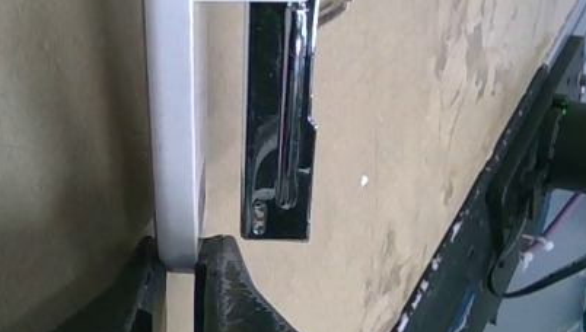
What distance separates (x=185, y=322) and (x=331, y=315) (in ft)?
0.490

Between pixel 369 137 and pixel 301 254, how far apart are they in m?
0.057

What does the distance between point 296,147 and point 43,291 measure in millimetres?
60

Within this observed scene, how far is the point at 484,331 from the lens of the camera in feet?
1.424

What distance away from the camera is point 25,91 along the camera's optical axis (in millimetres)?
112

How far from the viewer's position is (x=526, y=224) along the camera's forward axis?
45.6cm

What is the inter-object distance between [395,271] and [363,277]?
35 millimetres

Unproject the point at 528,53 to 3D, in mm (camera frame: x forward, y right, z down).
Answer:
(426, 153, -74)

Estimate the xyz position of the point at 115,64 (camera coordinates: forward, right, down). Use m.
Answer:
(0.130, -0.038, -0.022)

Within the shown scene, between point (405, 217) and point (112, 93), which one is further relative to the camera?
point (405, 217)

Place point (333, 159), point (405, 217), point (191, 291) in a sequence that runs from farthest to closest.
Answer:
point (405, 217), point (333, 159), point (191, 291)

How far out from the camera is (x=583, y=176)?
433mm

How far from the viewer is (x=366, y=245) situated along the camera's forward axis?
0.859ft

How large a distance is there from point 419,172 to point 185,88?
0.207m

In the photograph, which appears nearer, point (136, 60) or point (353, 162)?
point (136, 60)

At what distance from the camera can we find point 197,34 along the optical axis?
10.8cm

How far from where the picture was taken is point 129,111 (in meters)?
0.135

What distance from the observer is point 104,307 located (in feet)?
0.313

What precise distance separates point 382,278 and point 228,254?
0.167 m

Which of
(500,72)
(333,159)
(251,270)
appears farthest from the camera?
(500,72)

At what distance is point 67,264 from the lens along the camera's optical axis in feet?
0.424

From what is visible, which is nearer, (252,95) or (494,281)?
(252,95)

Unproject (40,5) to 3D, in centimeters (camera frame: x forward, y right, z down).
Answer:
(11.1, -4.7, -3.0)
